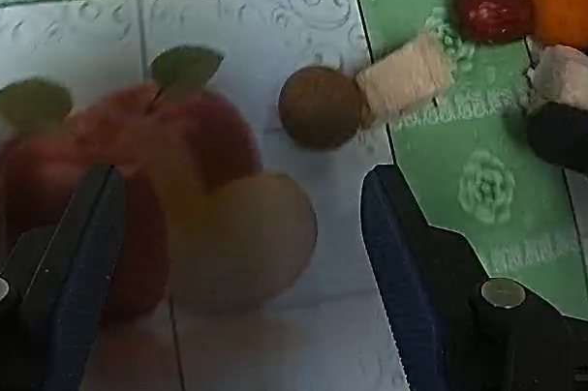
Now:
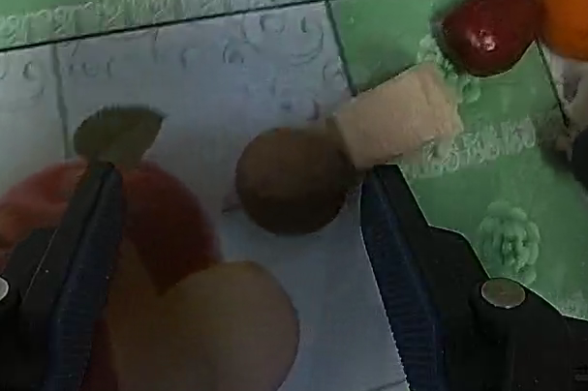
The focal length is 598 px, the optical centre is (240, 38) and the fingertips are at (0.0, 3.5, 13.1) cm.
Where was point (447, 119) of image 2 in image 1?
[444, 80]
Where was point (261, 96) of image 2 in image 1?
[299, 48]
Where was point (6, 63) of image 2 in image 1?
[99, 6]
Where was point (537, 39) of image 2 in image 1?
[524, 23]
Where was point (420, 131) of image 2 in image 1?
[422, 88]
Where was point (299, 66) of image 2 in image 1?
[331, 29]
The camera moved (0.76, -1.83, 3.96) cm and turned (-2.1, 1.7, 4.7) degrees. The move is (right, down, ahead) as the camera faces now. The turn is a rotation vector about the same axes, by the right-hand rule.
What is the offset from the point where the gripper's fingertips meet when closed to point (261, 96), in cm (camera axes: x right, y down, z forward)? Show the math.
In image 1: (299, 48)
Lens distortion: small
With the camera's turn undone = (299, 48) rotated by (2.1, -1.7, -4.7) degrees = (281, 22)
Disparity in y = 22 − 96 = -74 px
Pixels from centre = 22 − 38 = -16 px
Depth = (focal length × move down − pixels from centre × move ahead) ÷ disparity = (598 × (-1.83) − (-16) × 3.96) ÷ (-74) = (-1094.34 − (-63.36)) ÷ (-74) = -1030.98 ÷ (-74) = 13.9 cm
Right of the camera = (x − centre x) × depth ÷ focal length = (261 − 240) × 13.9 ÷ 598 = 0.5 cm
Down from the camera = (y − centre y) × depth ÷ focal length = (96 − 38) × 13.9 ÷ 598 = 1.3 cm
From the fingertips = (right, down, depth) − fingertips = (0.5, 1.3, 13.9) − (0.0, 3.5, 13.1) = (0.5, -2.2, 0.8) cm
Is that point where the fingertips would close? no
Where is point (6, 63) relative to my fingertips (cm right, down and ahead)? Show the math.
In image 1: (99, 6)
Lens distortion: too large to triangulate
Estimated depth ≈ 13.6 cm
Right of the camera ≈ -5.6 cm
Down from the camera ≈ 0.6 cm
From the fingertips = (right, down, depth) − fingertips = (-5.6, 0.6, 13.6) − (0.0, 3.5, 13.1) = (-5.6, -2.9, 0.5) cm
Is that point where the fingertips would close? no
